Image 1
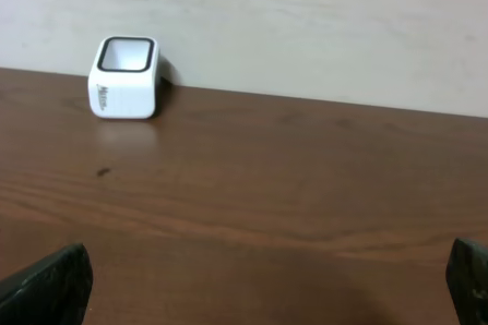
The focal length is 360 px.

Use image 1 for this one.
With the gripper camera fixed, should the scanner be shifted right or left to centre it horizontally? Right
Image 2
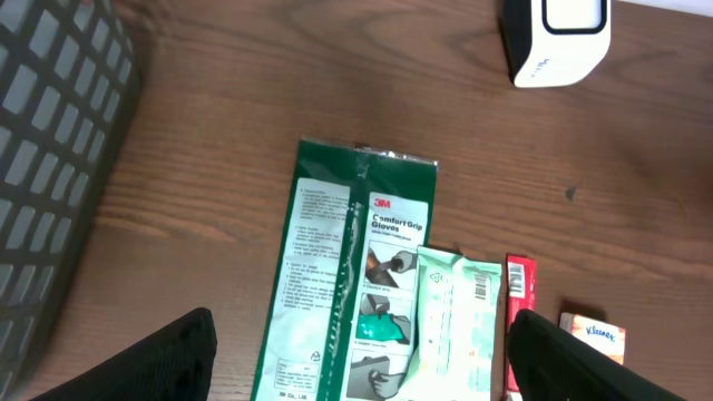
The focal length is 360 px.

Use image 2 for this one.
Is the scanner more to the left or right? Right
